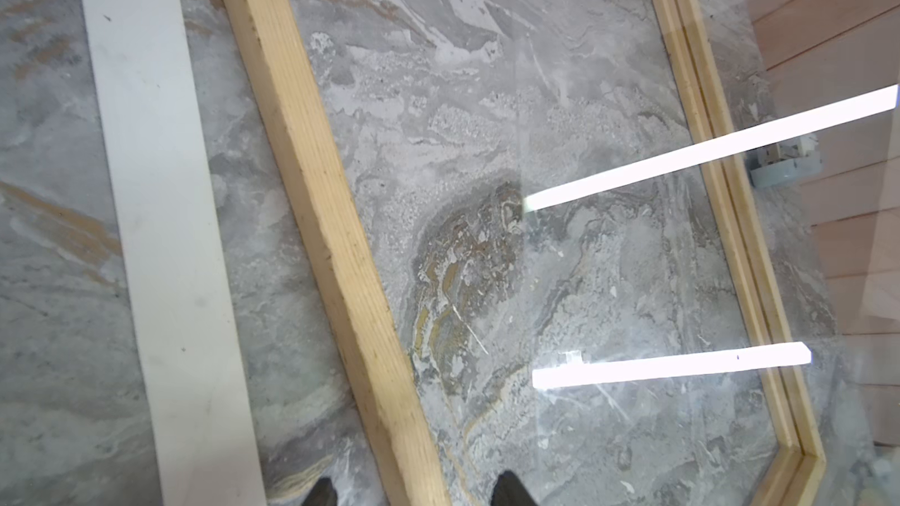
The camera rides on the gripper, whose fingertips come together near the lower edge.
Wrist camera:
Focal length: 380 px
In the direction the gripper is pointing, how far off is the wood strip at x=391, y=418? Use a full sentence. The fingertips would draw even with the wood strip at x=391, y=418 after a forward move of 0.028 m.
